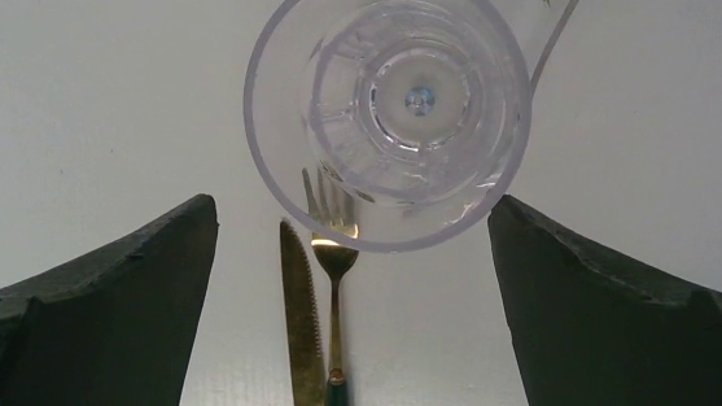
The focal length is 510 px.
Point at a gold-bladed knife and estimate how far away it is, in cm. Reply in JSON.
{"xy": [297, 283], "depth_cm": 25.7}
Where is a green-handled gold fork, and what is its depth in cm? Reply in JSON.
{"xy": [329, 205], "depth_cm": 25.0}
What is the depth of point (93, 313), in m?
0.079
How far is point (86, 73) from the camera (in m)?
0.276
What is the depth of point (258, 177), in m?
0.258
